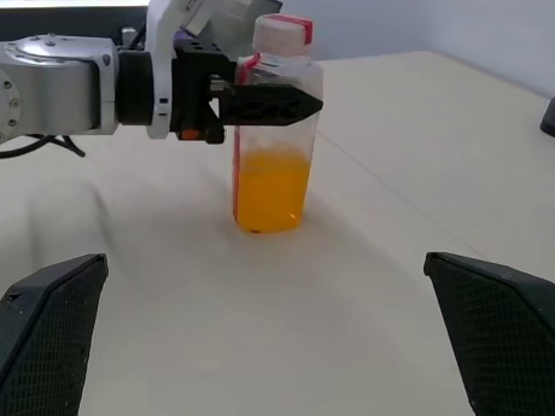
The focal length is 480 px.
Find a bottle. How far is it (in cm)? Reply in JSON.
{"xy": [272, 154], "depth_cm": 33.5}
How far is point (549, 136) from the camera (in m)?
0.55
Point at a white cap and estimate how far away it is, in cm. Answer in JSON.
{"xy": [282, 36], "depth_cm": 30.0}
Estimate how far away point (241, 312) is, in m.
0.31
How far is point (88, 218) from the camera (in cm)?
39.0
